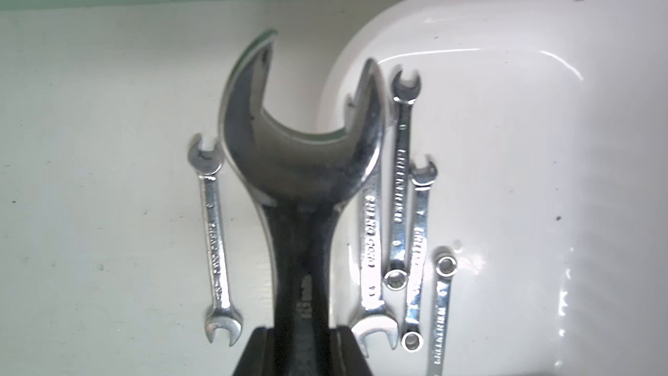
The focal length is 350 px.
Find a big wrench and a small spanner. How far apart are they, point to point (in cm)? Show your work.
Big wrench: pixel (301, 158), depth ≈ 8.2 cm
Small spanner: pixel (214, 241), depth ≈ 21.4 cm
Difference in the image plane ≈ 7.5 cm
Depth difference = 21.4 − 8.2 = 13.2 cm
Total distance = √(difference in the image plane² + depth difference²) = √(7.5² + 13.2²) = 15.2 cm
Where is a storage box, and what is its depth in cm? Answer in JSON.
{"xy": [572, 11], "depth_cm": 13.5}
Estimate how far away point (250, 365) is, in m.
0.078
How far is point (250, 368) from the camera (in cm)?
7.6
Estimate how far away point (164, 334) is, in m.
0.227
